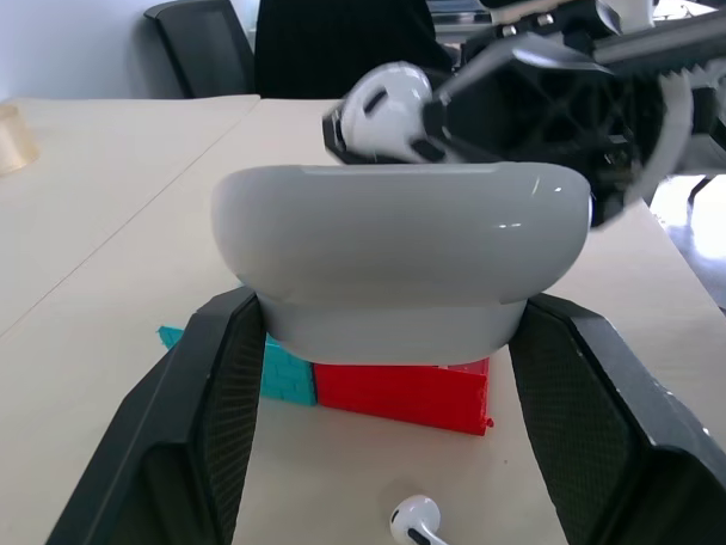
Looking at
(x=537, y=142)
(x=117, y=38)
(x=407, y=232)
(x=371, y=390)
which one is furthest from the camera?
(x=117, y=38)

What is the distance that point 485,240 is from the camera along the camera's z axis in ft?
0.230

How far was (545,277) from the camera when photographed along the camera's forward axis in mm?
72

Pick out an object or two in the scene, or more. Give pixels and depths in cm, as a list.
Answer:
- red tray (404, 395): 21.7 cm

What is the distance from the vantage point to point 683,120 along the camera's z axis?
5.16 inches

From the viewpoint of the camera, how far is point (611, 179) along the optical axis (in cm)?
12.2

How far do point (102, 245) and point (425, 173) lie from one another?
0.405 m

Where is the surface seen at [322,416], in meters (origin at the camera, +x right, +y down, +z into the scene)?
(-0.020, 0.073, 0.239)

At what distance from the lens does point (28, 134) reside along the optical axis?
22.07 inches

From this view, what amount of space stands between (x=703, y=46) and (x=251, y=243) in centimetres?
12.3

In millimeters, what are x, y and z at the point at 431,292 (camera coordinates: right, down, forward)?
(11, 3, 75)

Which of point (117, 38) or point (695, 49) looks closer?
point (695, 49)

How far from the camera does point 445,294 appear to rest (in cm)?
7.5

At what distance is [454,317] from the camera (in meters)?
0.083

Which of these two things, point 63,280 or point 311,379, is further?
point 63,280

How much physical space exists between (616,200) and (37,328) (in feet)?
1.142

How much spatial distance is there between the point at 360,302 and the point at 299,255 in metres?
0.013

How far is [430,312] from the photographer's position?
3.24 inches
